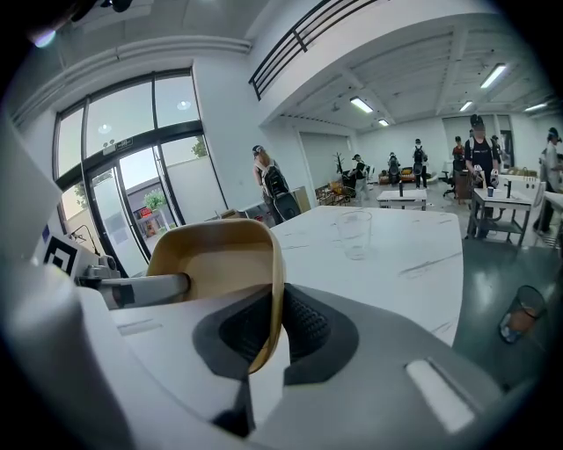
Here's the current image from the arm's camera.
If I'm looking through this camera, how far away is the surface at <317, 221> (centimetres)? approximately 60.9 cm
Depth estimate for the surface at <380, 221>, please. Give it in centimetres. approximately 40.6 cm
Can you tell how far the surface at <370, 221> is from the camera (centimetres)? approximately 26.2 cm
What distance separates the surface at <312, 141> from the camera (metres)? approximately 3.817 m
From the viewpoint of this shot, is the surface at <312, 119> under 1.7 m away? no
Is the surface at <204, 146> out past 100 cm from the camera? yes
